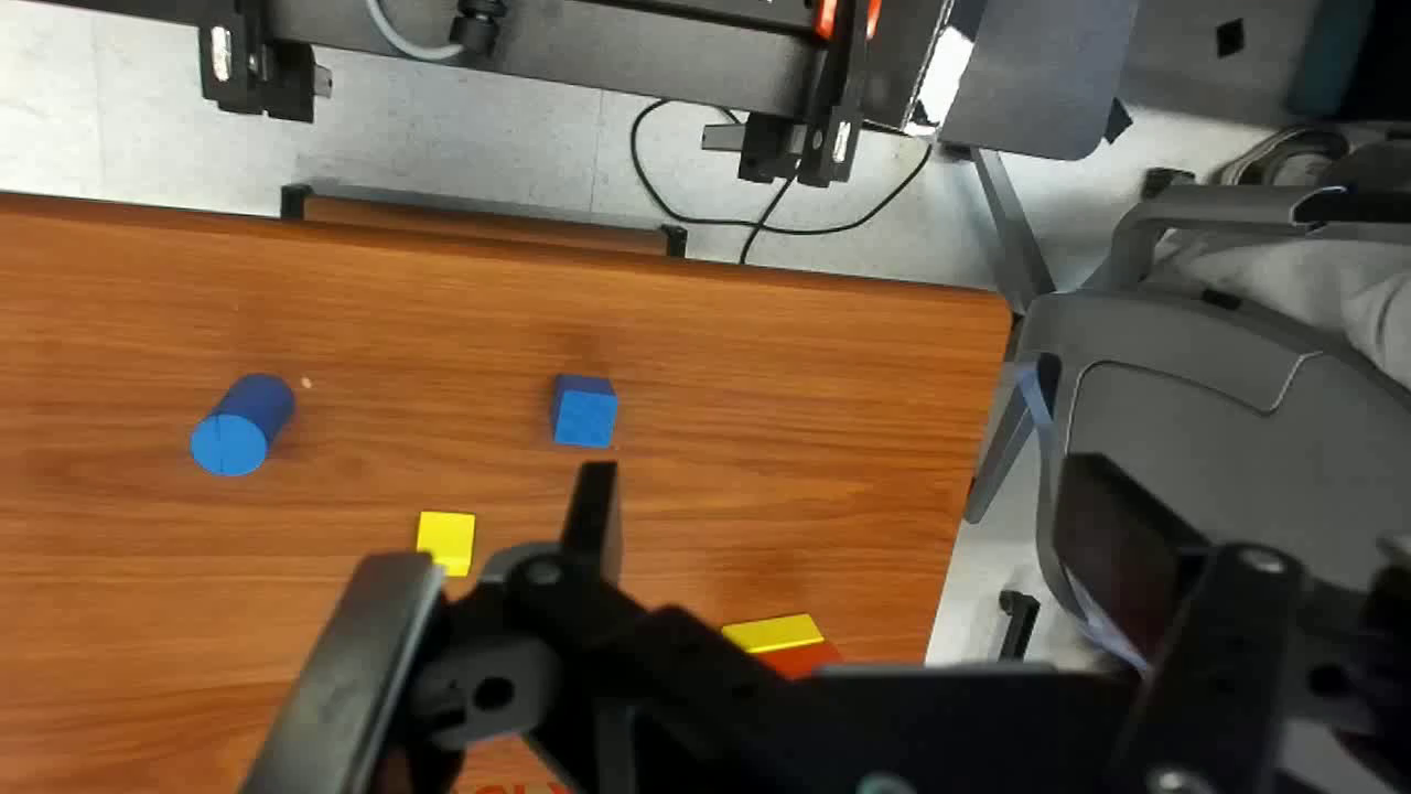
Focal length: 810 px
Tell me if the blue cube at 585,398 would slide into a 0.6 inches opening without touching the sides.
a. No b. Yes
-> a.
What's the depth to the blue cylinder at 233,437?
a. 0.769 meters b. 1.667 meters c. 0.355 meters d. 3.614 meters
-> c.
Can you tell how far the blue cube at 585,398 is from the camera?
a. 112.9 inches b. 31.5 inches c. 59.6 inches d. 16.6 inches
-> d.
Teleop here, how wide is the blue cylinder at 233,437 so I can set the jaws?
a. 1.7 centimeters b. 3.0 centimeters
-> b.
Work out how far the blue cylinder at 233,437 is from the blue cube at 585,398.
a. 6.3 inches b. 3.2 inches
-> a.
